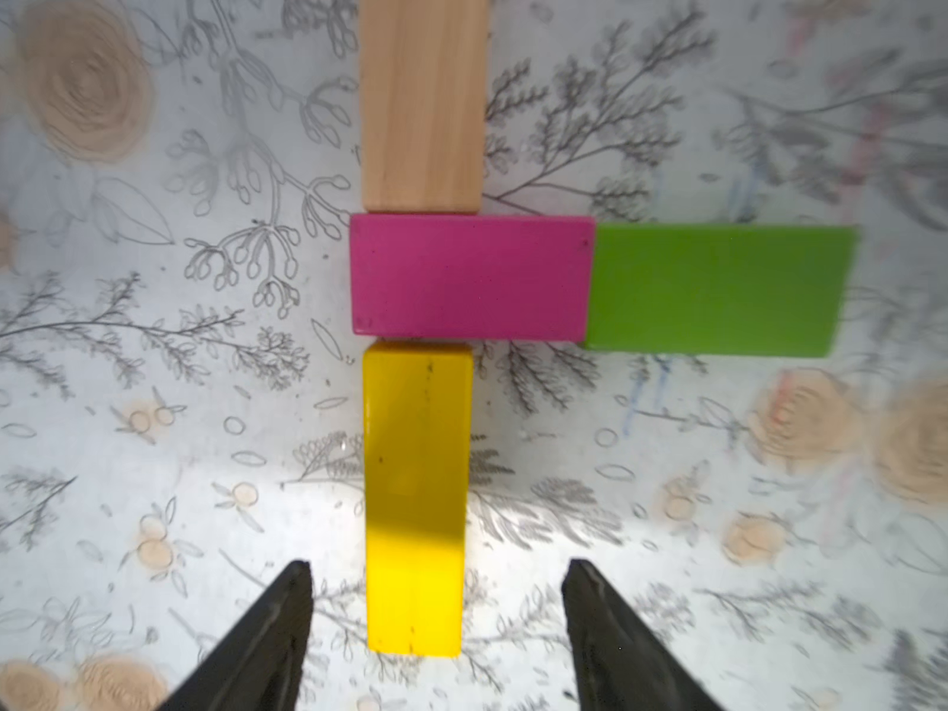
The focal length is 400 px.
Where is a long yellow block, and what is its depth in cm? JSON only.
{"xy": [416, 492], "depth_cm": 11.4}
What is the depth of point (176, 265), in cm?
11.9
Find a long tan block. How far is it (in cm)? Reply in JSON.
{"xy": [422, 104], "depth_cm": 9.3}
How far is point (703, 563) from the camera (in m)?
0.129
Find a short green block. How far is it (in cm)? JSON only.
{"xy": [718, 288], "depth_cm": 9.7}
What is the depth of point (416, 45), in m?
0.091
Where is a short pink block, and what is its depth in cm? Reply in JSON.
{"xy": [469, 276], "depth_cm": 9.9}
